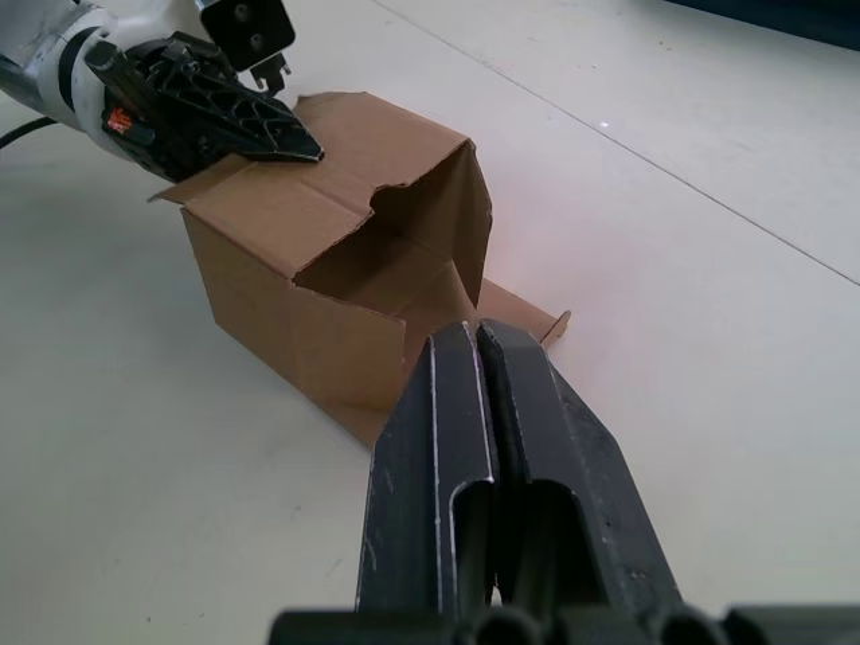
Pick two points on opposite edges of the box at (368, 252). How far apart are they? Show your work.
Actual size ~ 12.7 cm
Opposite edges: (230, 333), (485, 186)
Apparent size = sqrt((485 - 230)**2 + (333 - 186)**2) = 294 px
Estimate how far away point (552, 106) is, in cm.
36.5
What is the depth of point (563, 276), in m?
0.268
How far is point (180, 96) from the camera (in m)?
0.200
